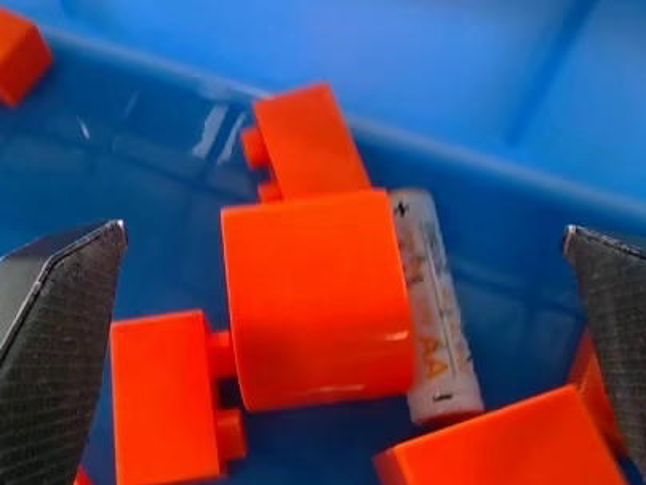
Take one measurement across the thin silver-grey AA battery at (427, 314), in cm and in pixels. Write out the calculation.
Actual size ≈ 5.0 cm
Edge pixels: (403, 190), (448, 417)
Apparent size = √((448 − 403)² + (417 − 190)²) = 231 px
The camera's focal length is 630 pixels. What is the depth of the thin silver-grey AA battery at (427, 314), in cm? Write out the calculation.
Distance from the camera = focal length × actual size ÷ apparent size = 630 × 5.0 ÷ 231 = 13.6 cm
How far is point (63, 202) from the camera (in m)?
0.17
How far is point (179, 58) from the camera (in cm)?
17.6
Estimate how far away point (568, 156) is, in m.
0.15
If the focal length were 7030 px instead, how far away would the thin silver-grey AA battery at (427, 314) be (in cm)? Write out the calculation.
Distance from the camera = focal length × actual size ÷ apparent size = 7030 × 5.0 ÷ 231 = 152.2 cm
